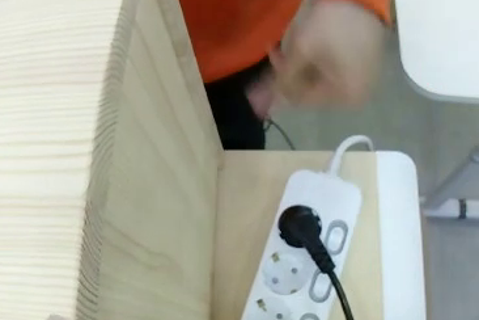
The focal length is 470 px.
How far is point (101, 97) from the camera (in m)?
0.157
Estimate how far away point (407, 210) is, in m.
0.451
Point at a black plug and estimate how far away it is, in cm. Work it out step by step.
Location: (299, 224)
Opposite edges: (284, 210), (330, 257)
Apparent size = sqrt((330 - 284)^2 + (257 - 210)^2) = 66 px
Actual size ≈ 5.3 cm
Distance = focal length * actual size / apparent size = 470 * 5.3 / 66 = 37.7 cm
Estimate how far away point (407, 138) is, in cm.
150.8
